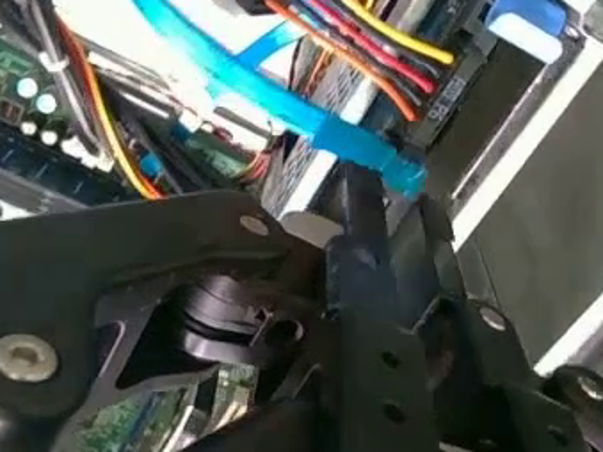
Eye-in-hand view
1. From where this photo was taken, how far away is the surface at (452,114)?
A) 29.9cm B) 9.3cm C) 16.7cm D) 53.5cm
C) 16.7cm
2. From where this photo was taken, how far away is the surface at (134,137)?
A) 56.0cm B) 238.8cm C) 115.6cm D) 27.1cm
D) 27.1cm
3. From where this photo was taken, how far away is the surface at (399,273)?
A) 14.6cm B) 8.2cm
A) 14.6cm
4. From where this photo was taken, how far away is the surface at (418,107)?
A) 16.0cm B) 34.8cm
A) 16.0cm
5. From where this photo was taken, how far away is the surface at (598,168)?
A) 114.3cm B) 11.1cm C) 52.5cm D) 24.1cm
D) 24.1cm
6. From where this photo was taken, how far away is the surface at (176,344)?
A) 6.9cm B) 10.7cm C) 16.4cm D) 4.5cm
B) 10.7cm
7. what is distance between the surface at (176,344) and the surface at (296,324)
In centimetres, please.
1.8cm
8. What's the straight distance from the surface at (134,137) over to the surface at (598,168)?
A) 16.9cm B) 32.4cm C) 62.1cm
A) 16.9cm
